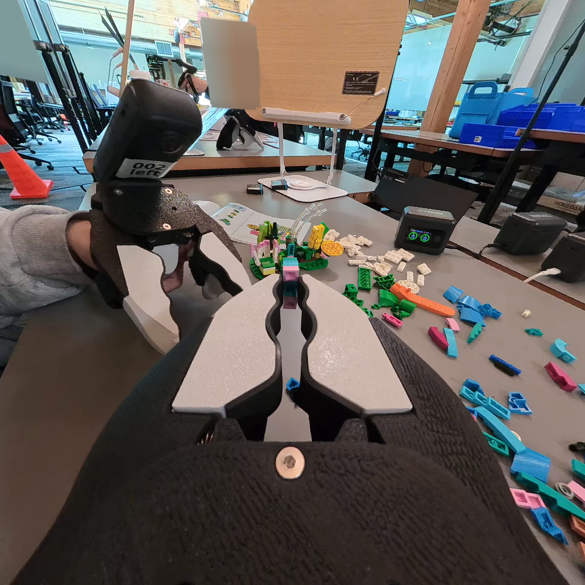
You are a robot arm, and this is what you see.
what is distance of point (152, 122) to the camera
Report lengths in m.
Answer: 0.145 metres.
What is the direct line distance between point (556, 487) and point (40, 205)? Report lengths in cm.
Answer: 46.2 centimetres.
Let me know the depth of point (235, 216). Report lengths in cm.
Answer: 45.6 centimetres.
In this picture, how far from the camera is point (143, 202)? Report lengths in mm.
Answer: 199 millimetres.
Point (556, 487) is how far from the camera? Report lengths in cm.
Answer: 15.2 centimetres.
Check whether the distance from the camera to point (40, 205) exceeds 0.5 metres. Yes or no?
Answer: No.
